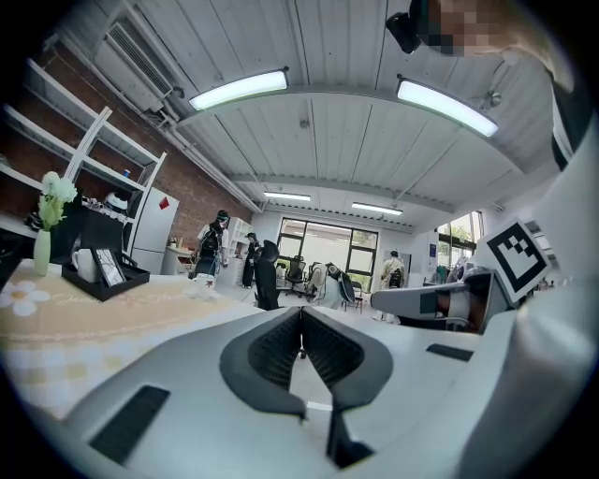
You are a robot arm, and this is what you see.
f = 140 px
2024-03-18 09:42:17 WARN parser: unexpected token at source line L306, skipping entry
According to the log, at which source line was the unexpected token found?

The unexpected token was found at source line L306.

Let me know the depth of pixel [299, 208]. Round it.

4.6 metres

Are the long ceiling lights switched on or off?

Switched on

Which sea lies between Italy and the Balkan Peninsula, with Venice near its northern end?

It is the Adriatic Sea.

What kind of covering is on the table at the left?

It is a tan and yellow tablecloth with a white flower and a checked pattern.

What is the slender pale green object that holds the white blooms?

A vase

distance from camera to the cup seen at [202, 280]? Round it.

0.5 metres

